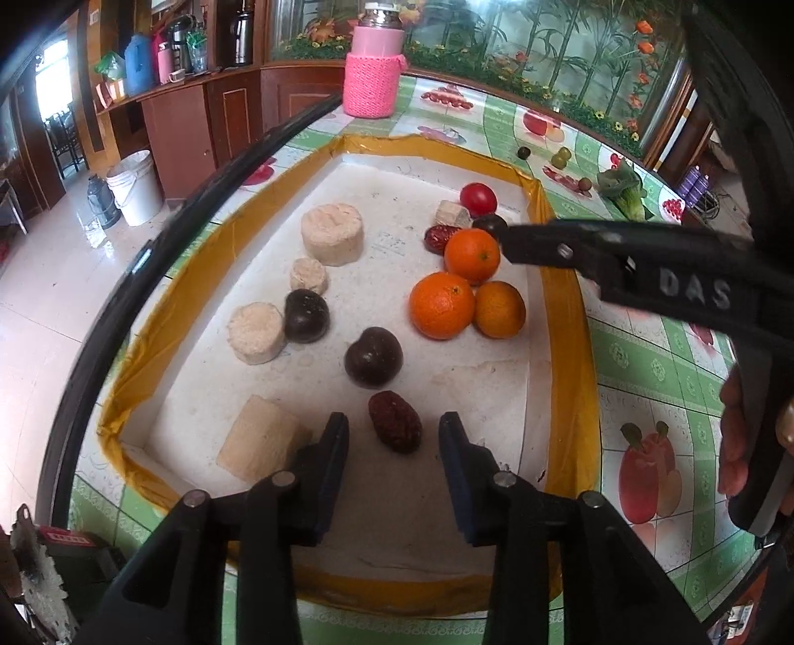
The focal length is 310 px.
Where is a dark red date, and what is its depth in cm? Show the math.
Position in the image: (398, 424)
Opposite edges: (381, 392), (411, 452)
Size in pixels = √((411 - 381)² + (452 - 392)²) = 67 px
True size ≈ 2.9 cm
Depth = focal length × true size / size in pixels = 310 × 2.9 / 67 = 13.4 cm
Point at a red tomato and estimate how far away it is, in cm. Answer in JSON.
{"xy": [478, 198], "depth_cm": 21.6}
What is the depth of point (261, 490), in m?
0.069
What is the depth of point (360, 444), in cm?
12.9
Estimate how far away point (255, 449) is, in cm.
9.4
